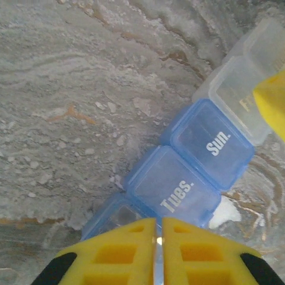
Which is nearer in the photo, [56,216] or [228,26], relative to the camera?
[56,216]

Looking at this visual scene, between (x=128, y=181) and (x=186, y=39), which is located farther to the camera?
(x=186, y=39)

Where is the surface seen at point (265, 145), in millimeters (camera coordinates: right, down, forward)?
(76, 2, 140)

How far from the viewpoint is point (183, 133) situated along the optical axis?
10.0 centimetres

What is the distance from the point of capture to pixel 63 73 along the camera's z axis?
110mm

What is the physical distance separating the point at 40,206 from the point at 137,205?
0.147 feet

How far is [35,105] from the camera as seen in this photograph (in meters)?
0.11

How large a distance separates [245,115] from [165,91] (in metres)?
0.04

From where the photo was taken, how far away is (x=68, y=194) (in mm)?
110

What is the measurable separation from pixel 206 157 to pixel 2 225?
0.09 metres

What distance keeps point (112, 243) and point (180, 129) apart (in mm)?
52

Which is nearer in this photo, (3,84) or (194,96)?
(3,84)

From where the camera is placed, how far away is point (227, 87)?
10.7cm

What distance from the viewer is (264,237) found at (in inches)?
5.49

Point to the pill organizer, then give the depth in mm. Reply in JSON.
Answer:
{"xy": [199, 160], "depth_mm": 104}

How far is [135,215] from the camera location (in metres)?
0.10

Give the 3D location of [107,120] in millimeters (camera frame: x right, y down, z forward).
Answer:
(-17, -11, 115)

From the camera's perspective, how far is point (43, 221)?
0.11 meters
